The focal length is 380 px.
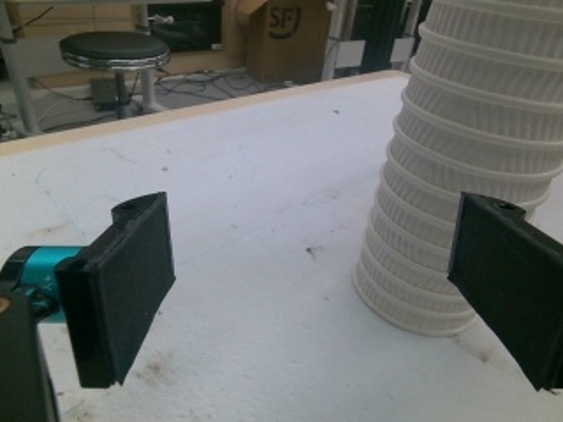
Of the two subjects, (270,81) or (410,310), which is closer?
(410,310)

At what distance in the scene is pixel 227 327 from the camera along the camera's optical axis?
20.8 cm

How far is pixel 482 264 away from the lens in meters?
0.092

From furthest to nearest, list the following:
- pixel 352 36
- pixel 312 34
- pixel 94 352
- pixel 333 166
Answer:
1. pixel 312 34
2. pixel 352 36
3. pixel 333 166
4. pixel 94 352

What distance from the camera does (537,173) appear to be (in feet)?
0.530

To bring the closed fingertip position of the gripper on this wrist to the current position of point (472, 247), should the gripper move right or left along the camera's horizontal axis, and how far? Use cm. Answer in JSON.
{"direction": "right", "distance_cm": 4.0}

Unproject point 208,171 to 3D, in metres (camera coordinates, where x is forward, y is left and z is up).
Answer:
(0.344, 0.066, 0.036)

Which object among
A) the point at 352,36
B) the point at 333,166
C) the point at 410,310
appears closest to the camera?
the point at 410,310

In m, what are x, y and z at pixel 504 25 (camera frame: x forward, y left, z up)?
(0.137, -0.080, 0.067)

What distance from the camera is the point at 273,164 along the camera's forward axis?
1.199 ft

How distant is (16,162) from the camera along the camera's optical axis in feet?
1.066

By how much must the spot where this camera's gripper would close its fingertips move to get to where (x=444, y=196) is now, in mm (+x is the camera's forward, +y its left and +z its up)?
(60, -65, 14)

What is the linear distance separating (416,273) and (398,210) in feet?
0.114

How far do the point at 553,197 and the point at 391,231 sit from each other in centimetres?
26.0

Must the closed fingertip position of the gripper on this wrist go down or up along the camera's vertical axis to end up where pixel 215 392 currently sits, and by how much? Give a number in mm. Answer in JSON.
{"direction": "down", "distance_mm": 78}

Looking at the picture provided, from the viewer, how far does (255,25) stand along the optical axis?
261.0 centimetres

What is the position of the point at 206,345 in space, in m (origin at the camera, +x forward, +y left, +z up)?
(0.198, 0.039, -0.070)

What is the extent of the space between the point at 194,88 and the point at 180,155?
2.271 meters

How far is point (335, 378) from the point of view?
19.0 cm

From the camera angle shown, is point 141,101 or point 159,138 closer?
point 159,138

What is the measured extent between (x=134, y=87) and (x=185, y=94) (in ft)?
1.287

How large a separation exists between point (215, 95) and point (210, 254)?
90.68 inches

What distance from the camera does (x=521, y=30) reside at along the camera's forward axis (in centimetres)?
13.5

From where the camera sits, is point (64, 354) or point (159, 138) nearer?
point (64, 354)

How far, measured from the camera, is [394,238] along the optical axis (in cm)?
20.2

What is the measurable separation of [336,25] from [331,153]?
6.961 feet

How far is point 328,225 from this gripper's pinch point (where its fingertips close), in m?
0.182
